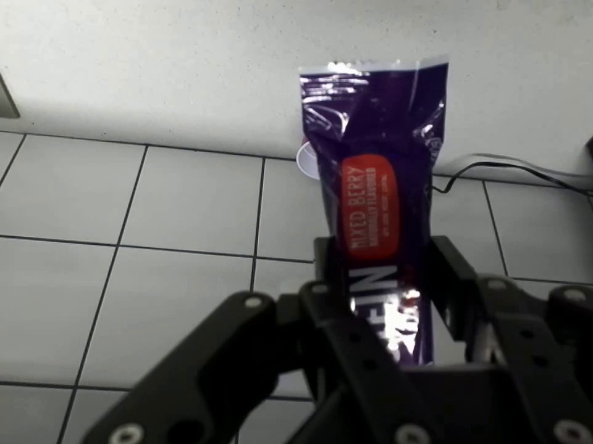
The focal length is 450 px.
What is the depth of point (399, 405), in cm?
7.5
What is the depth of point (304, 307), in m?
0.120
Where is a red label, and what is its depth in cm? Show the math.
Pixel: (368, 199)
Edges: (365, 154), (374, 259)
Span in the image = √((374 - 365)² + (259 - 154)²) = 105 px
Real span ≈ 3.6 cm
Depth = focal length · real span / span in the image = 450 · 3.6 / 105 = 15.4 cm
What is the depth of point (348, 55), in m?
0.619
